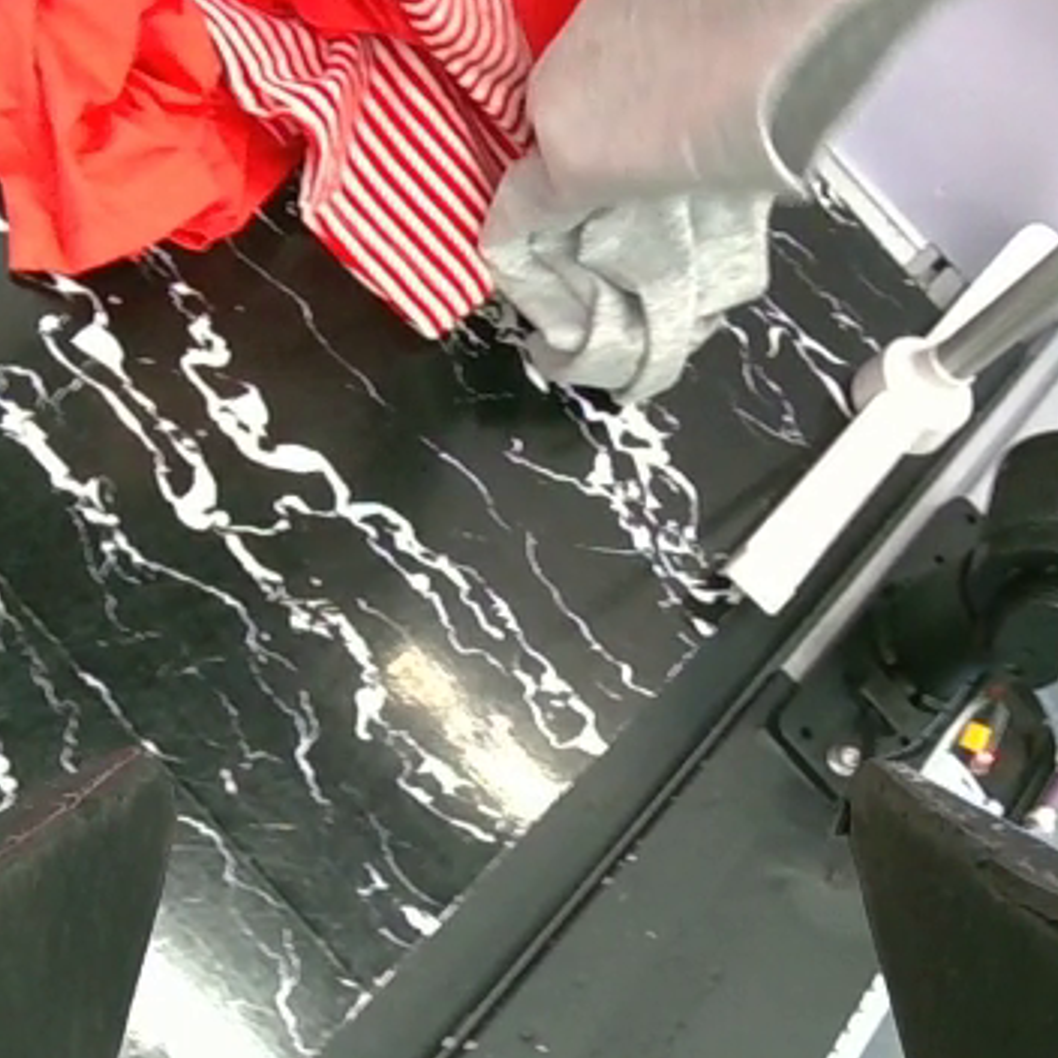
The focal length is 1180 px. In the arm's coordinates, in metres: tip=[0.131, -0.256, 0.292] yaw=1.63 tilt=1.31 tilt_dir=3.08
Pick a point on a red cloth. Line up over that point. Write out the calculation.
Red cloth: pixel (82, 76)
Where the gripper would land: (171, 997)
Error right in the picture: about -0.084 m
Error up in the picture: about 0.325 m
Picture right, in the arm's axes = (cos(yaw), sin(yaw)) = (cos(1.63), sin(1.63)) = (-0.059, 0.998)
Picture up, in the arm's axes = (-sin(yaw), cos(yaw)) = (-0.998, -0.059)
Move = error right * picture right + error up * picture up = -0.084 * (-0.059, 0.998) + 0.325 * (-0.998, -0.059) = (-0.319, -0.103) m
Target = tip + move = (0.131, -0.256) + (-0.319, -0.103) = (-0.188, -0.359) m
Distance to move = sqrt((-0.319)^2 + (-0.103)^2) = 0.335 m
Lined up before moving (within 0.02 m)? 0.335 >= 0.02, so no
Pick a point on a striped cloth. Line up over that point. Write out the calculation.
Striped cloth: pixel (416, 127)
Where the gripper would land: (171, 997)
Error right in the picture: about 0.046 m
Error up in the picture: about 0.352 m
Picture right, in the arm's axes = (cos(yaw), sin(yaw)) = (cos(1.63), sin(1.63)) = (-0.059, 0.998)
Picture up, in the arm's axes = (-sin(yaw), cos(yaw)) = (-0.998, -0.059)
Move = error right * picture right + error up * picture up = 0.046 * (-0.059, 0.998) + 0.352 * (-0.998, -0.059) = (-0.354, 0.025) m
Target = tip + move = (0.131, -0.256) + (-0.354, 0.025) = (-0.223, -0.231) m
Distance to move = sqrt((-0.354)^2 + 0.025^2) = 0.355 m
Lined up before moving (within 0.02 m)? 0.355 >= 0.02, so no
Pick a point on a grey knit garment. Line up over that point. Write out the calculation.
Grey knit garment: pixel (662, 166)
Where the gripper would land: (171, 997)
Error right in the picture: about 0.108 m
Error up in the picture: about 0.267 m
Picture right, in the arm's axes = (cos(yaw), sin(yaw)) = (cos(1.63), sin(1.63)) = (-0.059, 0.998)
Picture up, in the arm's axes = (-sin(yaw), cos(yaw)) = (-0.998, -0.059)
Move = error right * picture right + error up * picture up = 0.108 * (-0.059, 0.998) + 0.267 * (-0.998, -0.059) = (-0.273, 0.092) m
Target = tip + move = (0.131, -0.256) + (-0.273, 0.092) = (-0.142, -0.164) m
Distance to move = sqrt((-0.273)^2 + 0.092^2) = 0.288 m
Lined up before moving (within 0.02 m)? 0.288 >= 0.02, so no
